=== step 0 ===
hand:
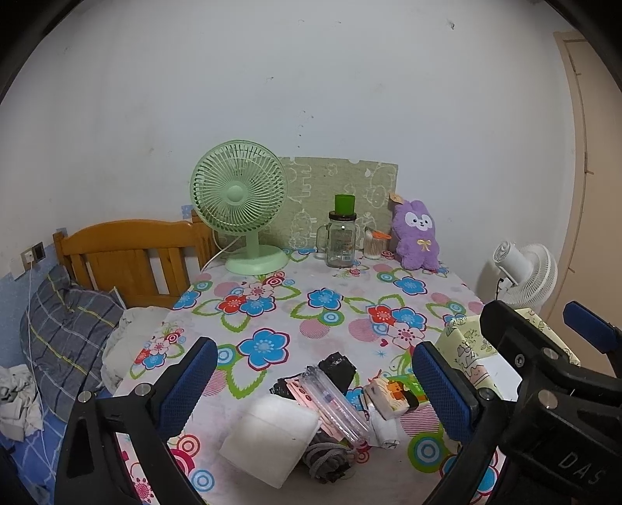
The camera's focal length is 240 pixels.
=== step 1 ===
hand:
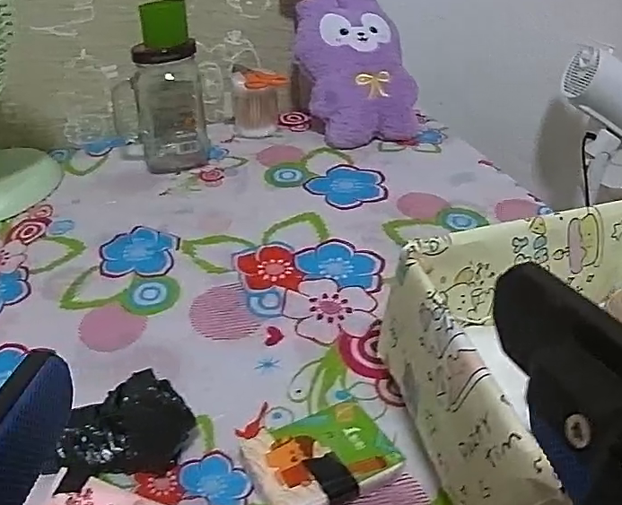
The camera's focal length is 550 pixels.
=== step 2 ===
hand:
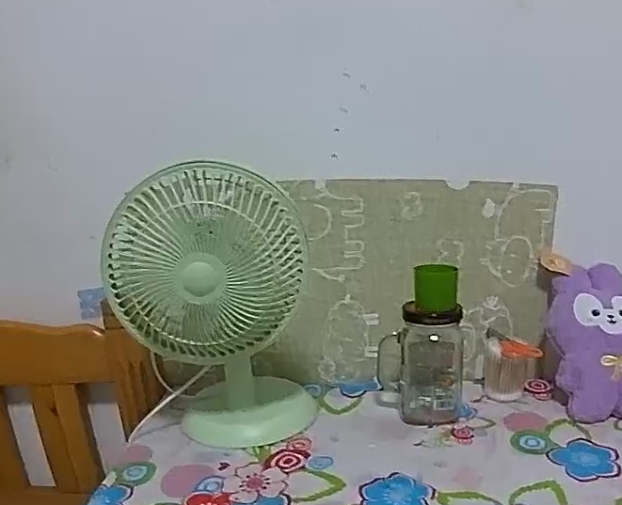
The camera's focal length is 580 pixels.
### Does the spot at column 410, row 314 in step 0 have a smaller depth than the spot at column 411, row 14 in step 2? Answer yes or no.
Yes.

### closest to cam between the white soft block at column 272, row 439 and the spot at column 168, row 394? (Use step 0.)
The spot at column 168, row 394.

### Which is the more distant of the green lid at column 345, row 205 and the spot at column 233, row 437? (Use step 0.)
The green lid at column 345, row 205.

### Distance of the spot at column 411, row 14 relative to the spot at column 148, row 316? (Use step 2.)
50.2 centimeters.

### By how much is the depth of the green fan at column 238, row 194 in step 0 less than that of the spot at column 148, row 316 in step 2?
13.3 centimeters.

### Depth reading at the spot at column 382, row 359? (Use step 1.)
36.4 centimeters.

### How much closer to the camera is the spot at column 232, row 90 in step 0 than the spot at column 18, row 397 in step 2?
32.1 centimeters.

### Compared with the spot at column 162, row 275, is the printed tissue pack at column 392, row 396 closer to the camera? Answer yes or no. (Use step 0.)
Yes.

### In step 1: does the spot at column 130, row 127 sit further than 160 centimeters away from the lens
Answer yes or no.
No.

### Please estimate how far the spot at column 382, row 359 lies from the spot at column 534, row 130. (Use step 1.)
70.9 centimeters.

